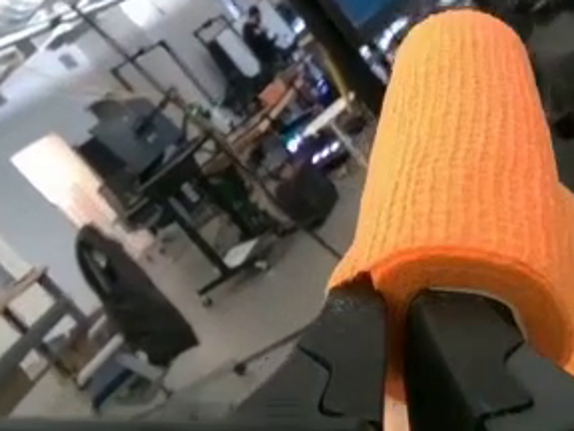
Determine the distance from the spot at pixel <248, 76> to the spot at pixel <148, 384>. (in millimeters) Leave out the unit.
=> 2941
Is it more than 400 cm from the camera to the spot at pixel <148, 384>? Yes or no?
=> no
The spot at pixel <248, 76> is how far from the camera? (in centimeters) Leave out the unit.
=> 522.5
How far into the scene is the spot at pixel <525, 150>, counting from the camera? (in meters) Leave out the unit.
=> 0.110
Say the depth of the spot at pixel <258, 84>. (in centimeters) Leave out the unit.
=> 520.5
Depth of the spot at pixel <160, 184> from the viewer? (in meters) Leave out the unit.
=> 4.294
